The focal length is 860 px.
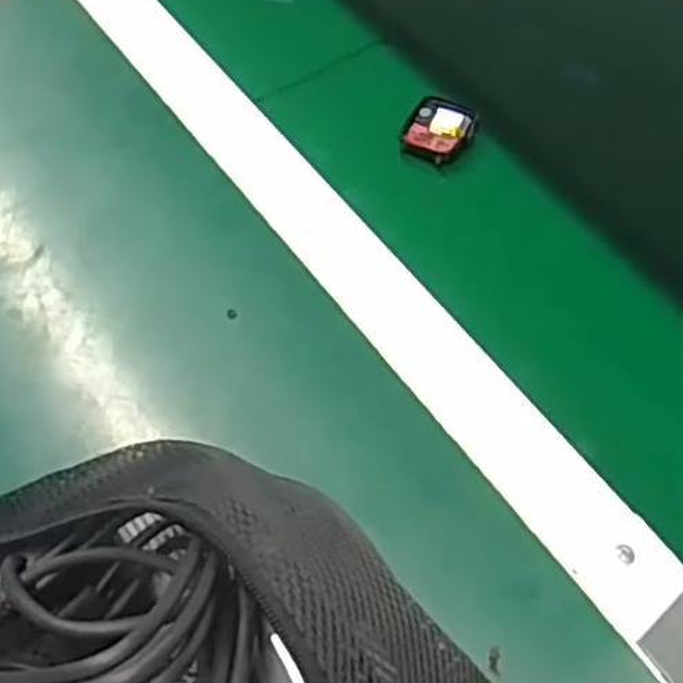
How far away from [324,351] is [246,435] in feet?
0.19

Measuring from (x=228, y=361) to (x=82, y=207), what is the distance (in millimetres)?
141

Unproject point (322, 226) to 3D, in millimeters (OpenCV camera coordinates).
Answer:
(-9, -61, 473)

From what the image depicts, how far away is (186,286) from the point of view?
0.46 m

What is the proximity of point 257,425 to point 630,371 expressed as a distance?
18.1cm

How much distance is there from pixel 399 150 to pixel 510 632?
278 millimetres

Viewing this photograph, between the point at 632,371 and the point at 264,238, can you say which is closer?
the point at 632,371

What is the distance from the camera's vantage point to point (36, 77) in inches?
22.28

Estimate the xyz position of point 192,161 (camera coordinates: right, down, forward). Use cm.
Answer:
(-8.6, -10.3, 51.1)

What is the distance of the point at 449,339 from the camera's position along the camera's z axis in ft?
1.40

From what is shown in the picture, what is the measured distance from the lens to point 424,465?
0.39 m

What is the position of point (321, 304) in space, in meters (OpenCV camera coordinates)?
(-0.009, -0.017, 0.442)

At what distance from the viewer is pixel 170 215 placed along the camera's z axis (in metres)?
0.49

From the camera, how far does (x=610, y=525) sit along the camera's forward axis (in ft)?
1.21

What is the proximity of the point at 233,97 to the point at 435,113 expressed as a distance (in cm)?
12.5

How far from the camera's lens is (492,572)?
0.36m

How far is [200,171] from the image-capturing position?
1.664 feet

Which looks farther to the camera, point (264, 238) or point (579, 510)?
point (264, 238)

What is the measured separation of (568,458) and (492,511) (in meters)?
0.04

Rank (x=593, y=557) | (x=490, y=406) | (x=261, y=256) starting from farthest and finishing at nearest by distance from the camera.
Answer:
(x=261, y=256) → (x=490, y=406) → (x=593, y=557)

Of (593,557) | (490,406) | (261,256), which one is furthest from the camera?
(261,256)

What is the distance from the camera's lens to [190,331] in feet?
1.46
